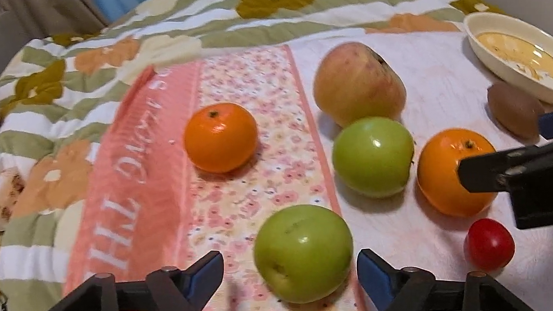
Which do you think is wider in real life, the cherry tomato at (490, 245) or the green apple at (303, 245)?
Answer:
the green apple
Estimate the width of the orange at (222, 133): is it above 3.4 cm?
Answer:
yes
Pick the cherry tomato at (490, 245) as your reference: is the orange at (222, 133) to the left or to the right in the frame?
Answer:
left
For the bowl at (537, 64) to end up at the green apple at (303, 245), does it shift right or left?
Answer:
left
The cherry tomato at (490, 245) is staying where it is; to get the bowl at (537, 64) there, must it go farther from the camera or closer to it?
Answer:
closer
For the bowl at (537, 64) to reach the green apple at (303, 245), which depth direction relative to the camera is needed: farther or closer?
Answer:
closer
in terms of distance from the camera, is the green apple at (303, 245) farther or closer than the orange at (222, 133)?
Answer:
closer
